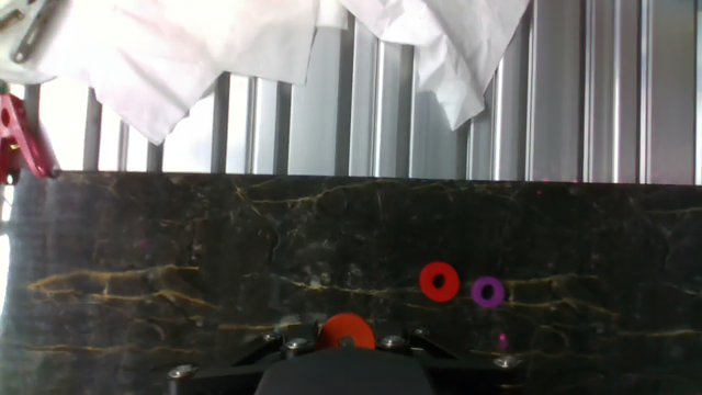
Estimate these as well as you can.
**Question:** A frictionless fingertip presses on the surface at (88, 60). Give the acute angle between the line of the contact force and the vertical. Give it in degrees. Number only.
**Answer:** 6

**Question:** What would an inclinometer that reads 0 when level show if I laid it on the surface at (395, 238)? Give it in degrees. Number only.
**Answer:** 0

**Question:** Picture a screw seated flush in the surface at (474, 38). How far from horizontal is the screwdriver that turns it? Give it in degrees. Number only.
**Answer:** 84

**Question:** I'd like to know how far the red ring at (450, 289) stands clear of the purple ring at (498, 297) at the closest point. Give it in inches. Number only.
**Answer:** 0.3

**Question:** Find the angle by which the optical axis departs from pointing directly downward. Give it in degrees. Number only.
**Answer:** 5

